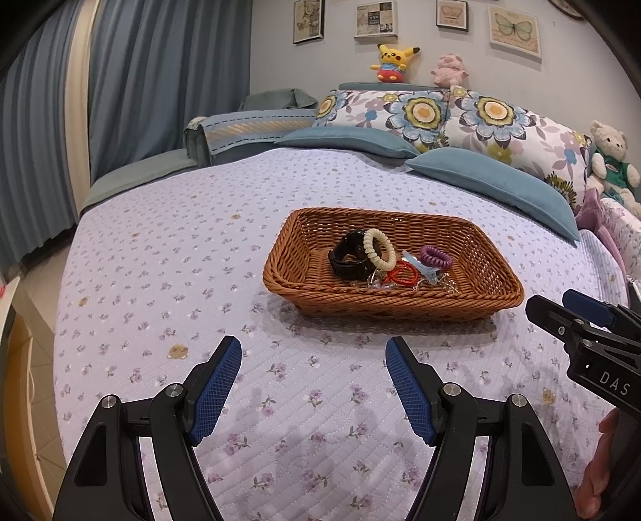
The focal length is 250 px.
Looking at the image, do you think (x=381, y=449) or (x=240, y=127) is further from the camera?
(x=240, y=127)

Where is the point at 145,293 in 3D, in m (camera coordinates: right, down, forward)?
(-0.228, 0.025, 0.275)

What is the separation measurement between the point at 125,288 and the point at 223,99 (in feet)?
7.50

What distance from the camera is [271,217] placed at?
1.536ft

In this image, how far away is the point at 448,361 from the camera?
0.21 metres

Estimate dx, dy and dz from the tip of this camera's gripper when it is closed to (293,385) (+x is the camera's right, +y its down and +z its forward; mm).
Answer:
(-18, 58, 63)

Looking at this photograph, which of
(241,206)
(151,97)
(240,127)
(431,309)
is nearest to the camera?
(431,309)

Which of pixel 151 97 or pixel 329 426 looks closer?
pixel 329 426

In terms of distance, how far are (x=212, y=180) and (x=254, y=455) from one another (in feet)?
2.49

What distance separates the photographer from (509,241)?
0.43 metres

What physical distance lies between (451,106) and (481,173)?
43.2 centimetres

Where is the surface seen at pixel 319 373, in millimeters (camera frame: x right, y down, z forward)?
(3, 86, 204)

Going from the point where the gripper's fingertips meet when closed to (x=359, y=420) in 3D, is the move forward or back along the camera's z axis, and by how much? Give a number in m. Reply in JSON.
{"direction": "forward", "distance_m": 0.037}

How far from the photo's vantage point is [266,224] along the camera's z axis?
44.6 centimetres

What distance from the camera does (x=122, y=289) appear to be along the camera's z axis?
0.28m

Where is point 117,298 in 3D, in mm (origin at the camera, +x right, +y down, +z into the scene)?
(-273, 33, 262)

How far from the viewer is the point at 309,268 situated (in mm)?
327

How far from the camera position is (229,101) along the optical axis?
5.934 ft

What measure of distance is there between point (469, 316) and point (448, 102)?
1027 millimetres

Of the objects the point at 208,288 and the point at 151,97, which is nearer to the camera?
the point at 208,288

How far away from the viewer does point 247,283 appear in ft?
1.00

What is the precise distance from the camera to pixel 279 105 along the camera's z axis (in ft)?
4.98

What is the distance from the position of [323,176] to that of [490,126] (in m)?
0.69

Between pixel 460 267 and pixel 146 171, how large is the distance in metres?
1.48

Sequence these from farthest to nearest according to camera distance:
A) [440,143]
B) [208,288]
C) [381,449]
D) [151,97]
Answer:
[151,97]
[440,143]
[208,288]
[381,449]

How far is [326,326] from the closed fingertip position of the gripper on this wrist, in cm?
12.6

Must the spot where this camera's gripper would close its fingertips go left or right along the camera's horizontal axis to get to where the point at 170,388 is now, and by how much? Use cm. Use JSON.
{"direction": "left", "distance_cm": 4.8}
